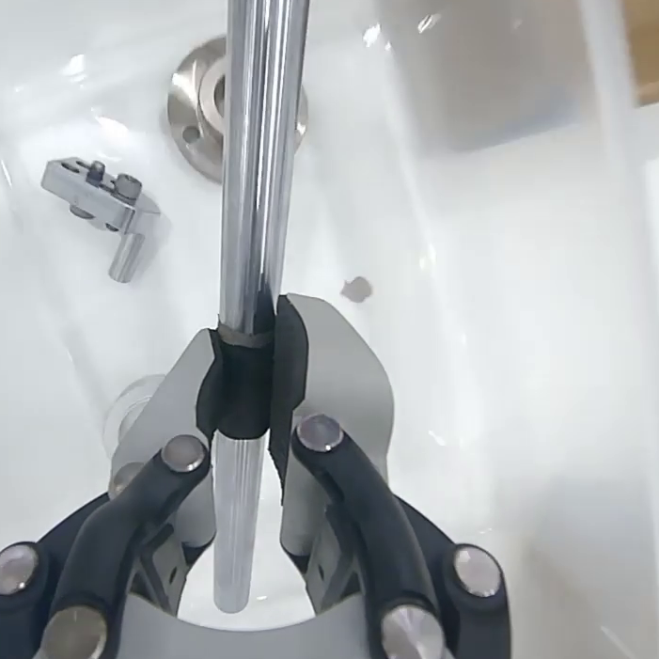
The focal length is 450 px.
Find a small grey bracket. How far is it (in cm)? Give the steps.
Position in the image: (101, 199)
Edges: (70, 158), (142, 251)
Size in the image = sqrt((142 - 70)**2 + (251 - 158)**2) = 118 px
Physical size ~ 4.5 cm
Depth = focal length * physical size / size in the image = 450 * 4.5 / 118 = 17.2 cm
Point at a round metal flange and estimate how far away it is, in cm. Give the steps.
Position in the image: (192, 108)
Edges: (195, 168), (196, 47)
Size in the image = sqrt((196 - 195)**2 + (168 - 47)**2) = 121 px
Physical size ~ 4.9 cm
Depth = focal length * physical size / size in the image = 450 * 4.9 / 121 = 18.2 cm
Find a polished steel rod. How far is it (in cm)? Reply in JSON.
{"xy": [266, 97], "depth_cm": 9.5}
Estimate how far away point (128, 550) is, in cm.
6.7
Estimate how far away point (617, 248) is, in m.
0.209
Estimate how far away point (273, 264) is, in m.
0.111
